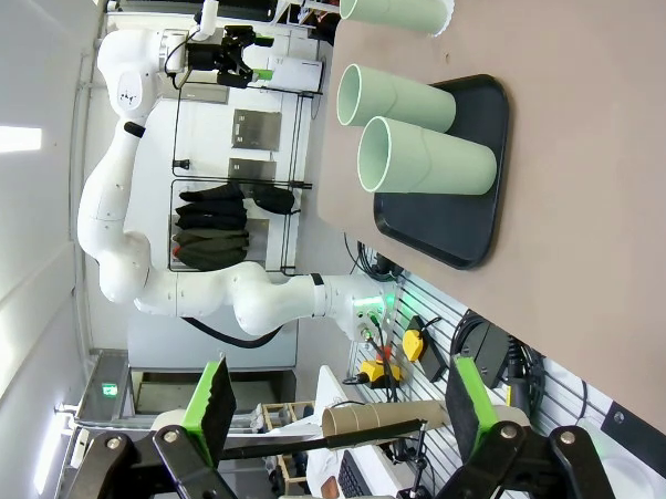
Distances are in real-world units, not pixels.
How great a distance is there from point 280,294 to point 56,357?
3742mm

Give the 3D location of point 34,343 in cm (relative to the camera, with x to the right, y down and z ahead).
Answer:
(-268.2, 83.6, 284.5)

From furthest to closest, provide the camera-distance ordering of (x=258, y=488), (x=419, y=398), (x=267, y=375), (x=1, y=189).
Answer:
1. (x=267, y=375)
2. (x=258, y=488)
3. (x=1, y=189)
4. (x=419, y=398)

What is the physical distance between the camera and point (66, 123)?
3354 millimetres

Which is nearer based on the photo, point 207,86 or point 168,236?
point 207,86

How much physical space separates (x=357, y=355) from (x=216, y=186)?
3487 millimetres

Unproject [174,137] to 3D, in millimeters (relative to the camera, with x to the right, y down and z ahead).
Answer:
(-1717, -1217, 4021)

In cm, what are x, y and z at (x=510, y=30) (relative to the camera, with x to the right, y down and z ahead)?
(22.8, -28.2, 42.9)

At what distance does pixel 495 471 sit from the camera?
81 mm

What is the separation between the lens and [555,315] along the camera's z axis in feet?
1.238

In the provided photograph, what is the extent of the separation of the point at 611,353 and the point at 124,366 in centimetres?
524.1

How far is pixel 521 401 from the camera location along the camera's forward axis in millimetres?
537

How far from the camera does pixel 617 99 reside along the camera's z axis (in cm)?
29.6

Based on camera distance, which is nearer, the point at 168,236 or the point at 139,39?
the point at 139,39

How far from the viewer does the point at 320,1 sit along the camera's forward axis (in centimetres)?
284.5

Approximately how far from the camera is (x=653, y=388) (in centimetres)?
25.4

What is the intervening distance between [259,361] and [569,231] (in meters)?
4.451

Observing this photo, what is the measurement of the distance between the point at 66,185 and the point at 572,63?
4.454 m

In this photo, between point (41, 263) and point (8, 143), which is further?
point (41, 263)

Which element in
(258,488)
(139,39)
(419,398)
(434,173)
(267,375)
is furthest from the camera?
(267,375)

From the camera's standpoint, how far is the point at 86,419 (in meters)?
3.418

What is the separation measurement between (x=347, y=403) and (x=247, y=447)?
555 mm

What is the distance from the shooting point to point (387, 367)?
0.947m
